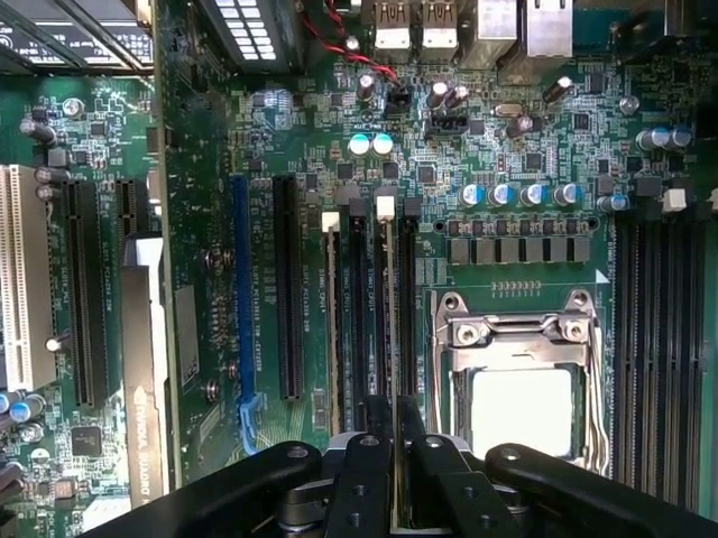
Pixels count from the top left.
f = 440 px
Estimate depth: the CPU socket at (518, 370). roughly 18 centimetres
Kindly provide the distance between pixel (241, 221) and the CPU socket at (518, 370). roughly 13 centimetres
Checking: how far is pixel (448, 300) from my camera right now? roughly 19 centimetres
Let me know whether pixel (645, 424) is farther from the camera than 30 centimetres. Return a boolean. false
